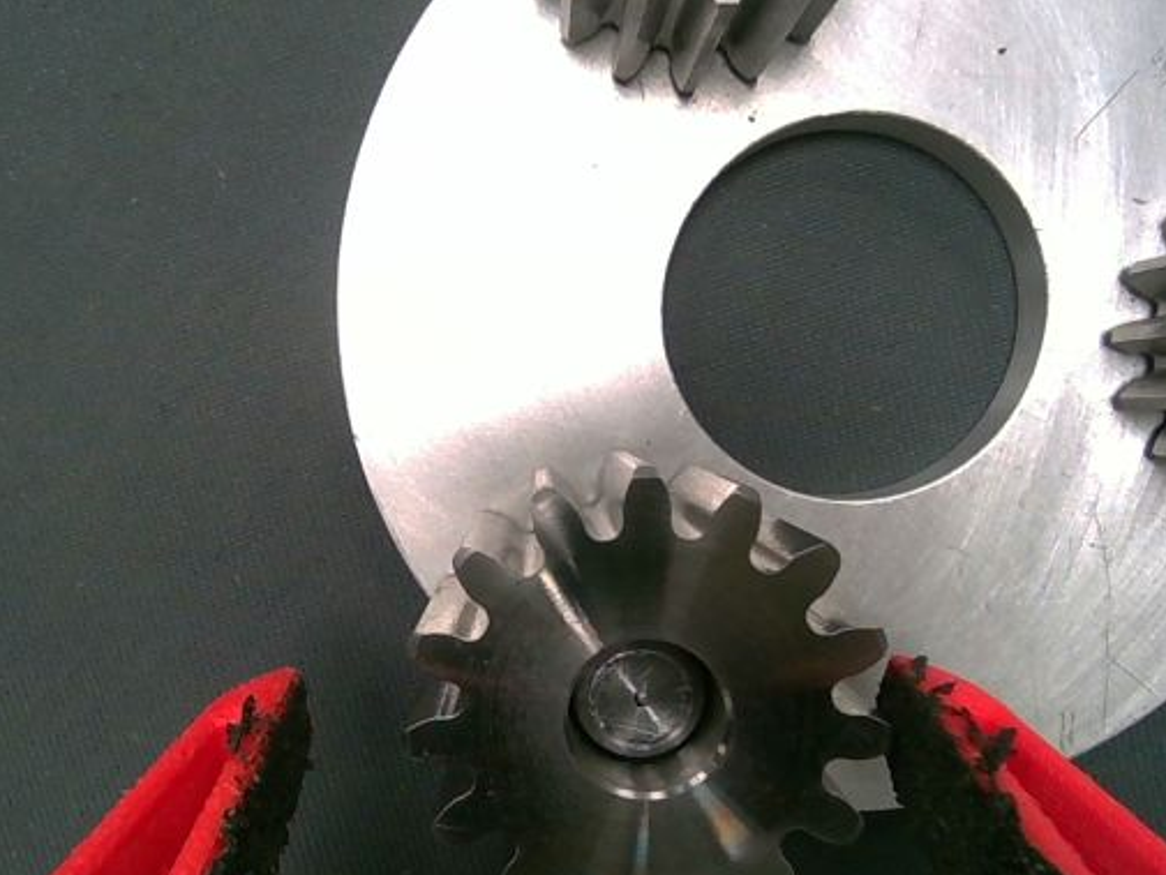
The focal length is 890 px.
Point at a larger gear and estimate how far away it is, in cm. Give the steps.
Position in the image: (647, 716)
Opposite edges: (425, 697), (832, 697)
Size in pixels = 832 - 425 = 407 px
True size ~ 4.1 cm
Distance from the camera = focal length * true size / size in pixels = 890 * 4.1 / 407 = 9.0 cm
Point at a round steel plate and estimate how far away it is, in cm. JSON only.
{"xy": [509, 268], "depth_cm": 11.8}
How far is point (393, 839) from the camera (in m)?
0.131
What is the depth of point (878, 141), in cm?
12.2
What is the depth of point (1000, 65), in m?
0.115
